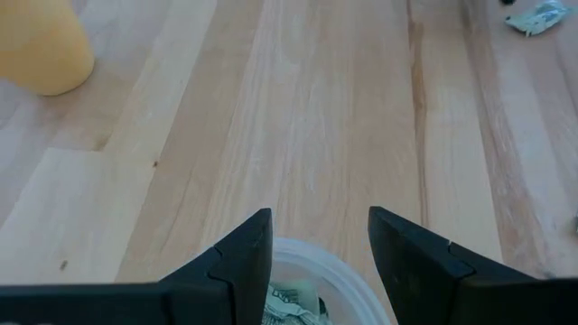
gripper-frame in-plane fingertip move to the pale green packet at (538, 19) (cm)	right 20.5, then up 9.0
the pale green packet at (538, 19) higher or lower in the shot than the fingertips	higher
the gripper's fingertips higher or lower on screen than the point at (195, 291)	higher
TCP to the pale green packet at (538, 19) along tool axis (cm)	18.6
